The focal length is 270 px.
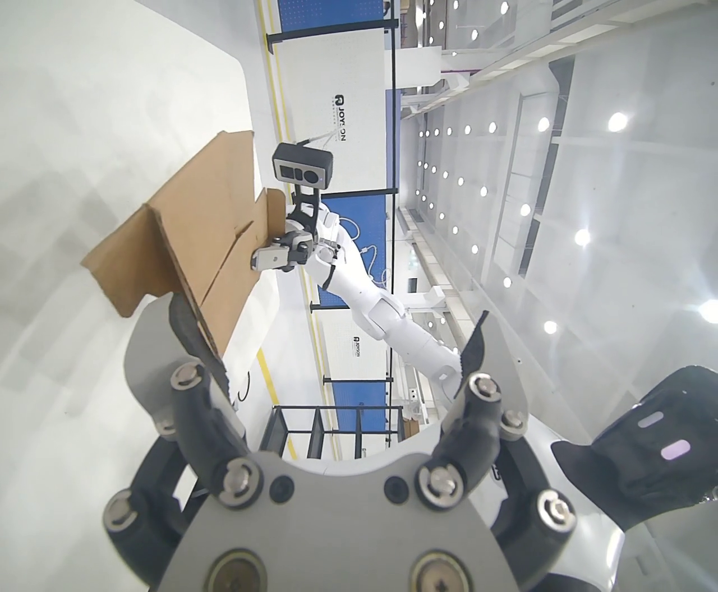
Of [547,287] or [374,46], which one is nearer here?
[374,46]

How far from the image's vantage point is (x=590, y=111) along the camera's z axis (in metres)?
2.656

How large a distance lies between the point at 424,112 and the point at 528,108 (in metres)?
2.691

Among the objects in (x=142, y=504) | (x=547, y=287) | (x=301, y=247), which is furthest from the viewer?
(x=547, y=287)

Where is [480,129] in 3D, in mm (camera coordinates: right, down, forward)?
(2538, -3169, 4791)

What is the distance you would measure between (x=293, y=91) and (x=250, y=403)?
9.327 ft

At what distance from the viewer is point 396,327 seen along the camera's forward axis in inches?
23.16

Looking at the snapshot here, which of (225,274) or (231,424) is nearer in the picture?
(231,424)

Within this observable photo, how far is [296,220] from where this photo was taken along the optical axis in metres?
0.390

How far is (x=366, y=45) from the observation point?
2.288 meters

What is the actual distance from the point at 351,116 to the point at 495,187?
3.254 meters

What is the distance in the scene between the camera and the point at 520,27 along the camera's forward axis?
3.127 metres

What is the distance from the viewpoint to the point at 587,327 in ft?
9.758

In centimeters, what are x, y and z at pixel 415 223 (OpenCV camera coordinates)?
(175.2, -187.4, 647.5)

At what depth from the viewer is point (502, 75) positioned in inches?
156.60

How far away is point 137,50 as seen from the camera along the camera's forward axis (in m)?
0.272

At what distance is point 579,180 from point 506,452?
4.167 metres

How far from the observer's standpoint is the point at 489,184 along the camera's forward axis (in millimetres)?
4749

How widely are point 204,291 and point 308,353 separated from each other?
349.7 cm

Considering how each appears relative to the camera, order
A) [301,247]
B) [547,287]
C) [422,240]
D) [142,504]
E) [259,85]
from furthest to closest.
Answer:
1. [422,240]
2. [547,287]
3. [259,85]
4. [301,247]
5. [142,504]

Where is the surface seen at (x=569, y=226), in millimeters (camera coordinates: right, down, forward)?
(2752, -909, 3133)

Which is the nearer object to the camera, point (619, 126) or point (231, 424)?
point (231, 424)

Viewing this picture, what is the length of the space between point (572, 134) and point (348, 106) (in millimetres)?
2654
